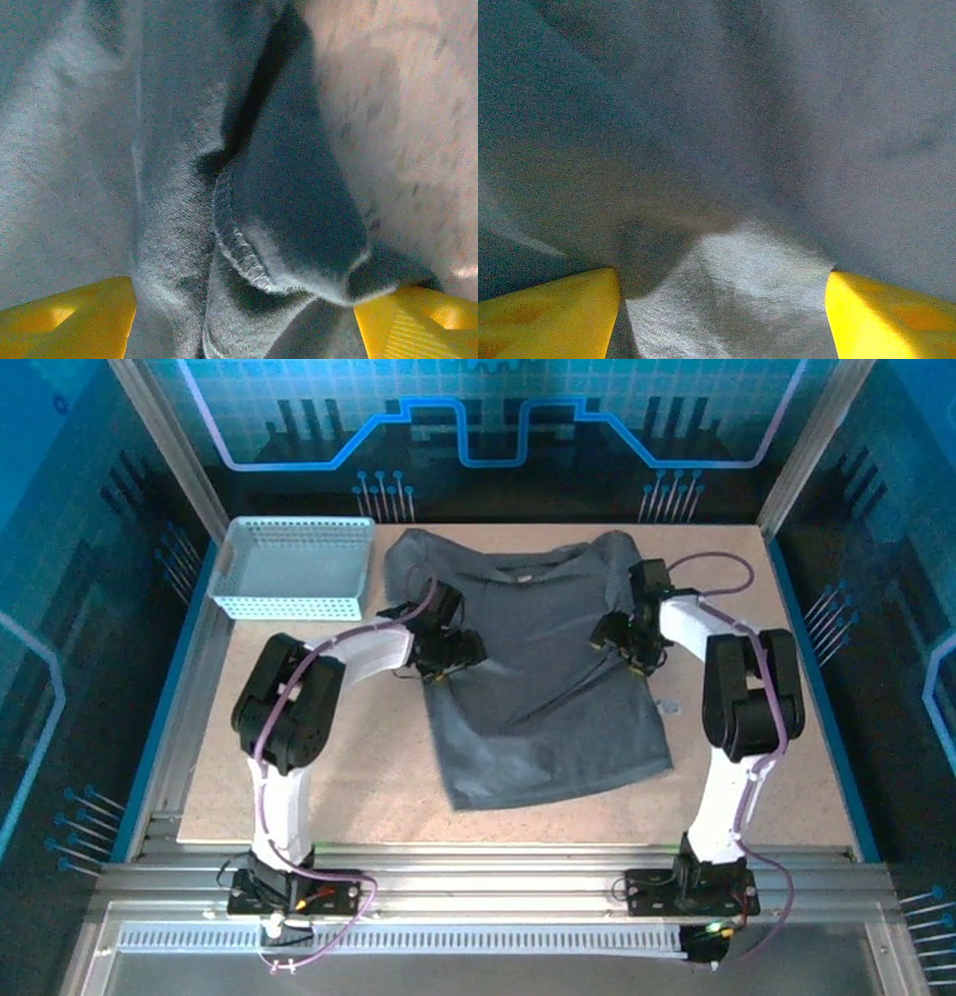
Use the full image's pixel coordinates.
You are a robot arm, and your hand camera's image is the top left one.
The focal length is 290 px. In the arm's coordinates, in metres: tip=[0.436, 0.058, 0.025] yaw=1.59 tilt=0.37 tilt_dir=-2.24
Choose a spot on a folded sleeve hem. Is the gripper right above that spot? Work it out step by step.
Folded sleeve hem: pixel (299, 217)
Where the gripper would land: (244, 291)
Offset right in the picture ≈ 0.017 m
Offset up in the picture ≈ 0.027 m
Picture right, in the arm's axes = (cos(yaw), sin(yaw)) = (cos(1.59), sin(1.59)) = (-0.019, 1.000)
Picture up, in the arm's axes = (-sin(yaw), cos(yaw)) = (-1.000, -0.019)
Move = offset right * picture right + offset up * picture up = 0.017 * (-0.019, 1.000) + 0.027 * (-1.000, -0.019) = (-0.027, 0.016) m
New position = tip + move = (0.436, 0.058) + (-0.027, 0.016) = (0.409, 0.074) m
Distance to move = sqrt((-0.027)^2 + 0.016^2) = 0.031 m
Lined up (within 0.02 m)? 0.031 >= 0.02, so no
